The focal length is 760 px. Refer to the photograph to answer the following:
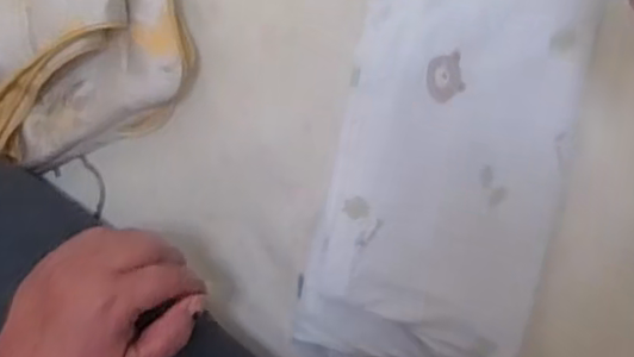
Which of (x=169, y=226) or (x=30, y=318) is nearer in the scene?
(x=30, y=318)

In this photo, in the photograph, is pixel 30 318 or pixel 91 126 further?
pixel 91 126

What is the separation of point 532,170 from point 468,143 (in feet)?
0.153

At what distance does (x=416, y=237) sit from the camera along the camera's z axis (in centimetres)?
51.7

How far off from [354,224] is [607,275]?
0.576 ft

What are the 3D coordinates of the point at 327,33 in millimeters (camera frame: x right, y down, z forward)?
(7, -103, 541)

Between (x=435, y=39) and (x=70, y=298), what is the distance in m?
0.291

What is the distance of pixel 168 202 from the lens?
1.861 ft

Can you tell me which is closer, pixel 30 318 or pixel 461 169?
pixel 30 318

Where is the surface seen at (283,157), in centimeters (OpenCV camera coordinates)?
(-2.5, -1.5, 54.7)

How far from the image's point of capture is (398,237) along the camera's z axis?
516 millimetres

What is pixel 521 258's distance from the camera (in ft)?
1.722

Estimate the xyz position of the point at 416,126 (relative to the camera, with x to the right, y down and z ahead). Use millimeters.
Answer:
(67, -35, 520)

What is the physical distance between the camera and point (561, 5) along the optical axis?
1.695 feet

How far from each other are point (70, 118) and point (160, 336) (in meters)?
0.203

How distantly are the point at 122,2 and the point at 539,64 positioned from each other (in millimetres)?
294

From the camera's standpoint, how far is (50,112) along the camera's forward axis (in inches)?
22.28

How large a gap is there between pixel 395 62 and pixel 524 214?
0.136 m

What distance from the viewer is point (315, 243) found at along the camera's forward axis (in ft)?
1.754

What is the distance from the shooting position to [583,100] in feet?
1.718

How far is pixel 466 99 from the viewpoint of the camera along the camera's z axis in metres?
0.522
